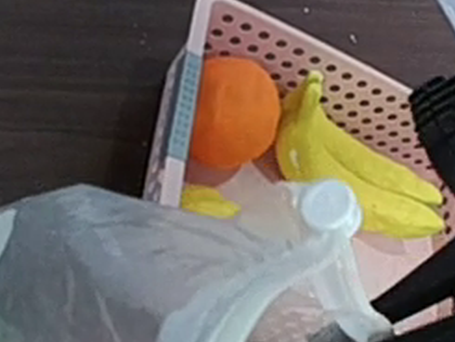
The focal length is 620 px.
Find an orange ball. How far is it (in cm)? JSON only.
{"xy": [236, 123], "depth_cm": 39.8}
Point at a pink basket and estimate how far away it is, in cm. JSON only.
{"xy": [368, 101], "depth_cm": 47.8}
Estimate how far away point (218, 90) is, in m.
0.398
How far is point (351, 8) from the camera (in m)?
0.648
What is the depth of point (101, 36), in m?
0.467
